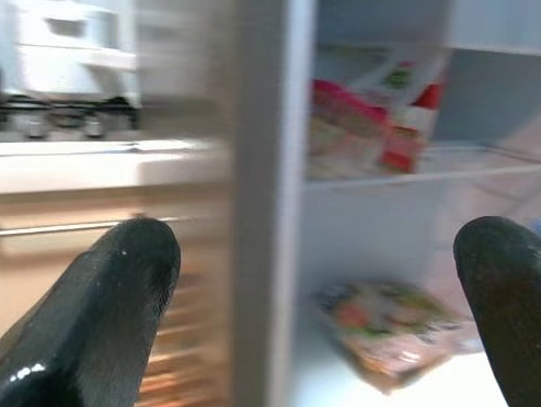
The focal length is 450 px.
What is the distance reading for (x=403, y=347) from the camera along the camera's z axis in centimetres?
38.5

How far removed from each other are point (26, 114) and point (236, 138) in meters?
0.733

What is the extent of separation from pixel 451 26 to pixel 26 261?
576 mm

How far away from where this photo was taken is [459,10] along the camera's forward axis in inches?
12.68

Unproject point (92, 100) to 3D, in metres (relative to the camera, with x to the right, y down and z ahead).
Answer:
(-0.339, -0.196, 0.847)

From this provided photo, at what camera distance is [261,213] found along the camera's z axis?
0.686 feet

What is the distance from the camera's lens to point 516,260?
0.253 feet

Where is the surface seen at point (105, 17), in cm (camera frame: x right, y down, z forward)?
(-30.6, -34.5, 82.0)

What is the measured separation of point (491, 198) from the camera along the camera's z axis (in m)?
0.507

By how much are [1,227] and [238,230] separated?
49.2 centimetres

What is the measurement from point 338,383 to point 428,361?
0.084 m

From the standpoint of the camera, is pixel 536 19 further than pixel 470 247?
Yes

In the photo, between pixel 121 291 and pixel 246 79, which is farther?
pixel 246 79

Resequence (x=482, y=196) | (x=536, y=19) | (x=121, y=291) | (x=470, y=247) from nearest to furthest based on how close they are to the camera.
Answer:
1. (x=121, y=291)
2. (x=470, y=247)
3. (x=536, y=19)
4. (x=482, y=196)

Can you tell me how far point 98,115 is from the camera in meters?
0.791

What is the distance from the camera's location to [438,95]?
37.2cm

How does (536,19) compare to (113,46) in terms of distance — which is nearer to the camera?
(536,19)

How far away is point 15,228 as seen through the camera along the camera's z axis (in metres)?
0.577

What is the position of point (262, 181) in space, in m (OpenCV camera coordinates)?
(-0.004, -0.010, 0.204)

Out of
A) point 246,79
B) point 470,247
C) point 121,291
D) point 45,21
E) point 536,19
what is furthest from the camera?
point 45,21

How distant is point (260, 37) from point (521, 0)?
27.3 centimetres

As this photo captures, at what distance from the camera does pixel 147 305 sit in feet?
0.271
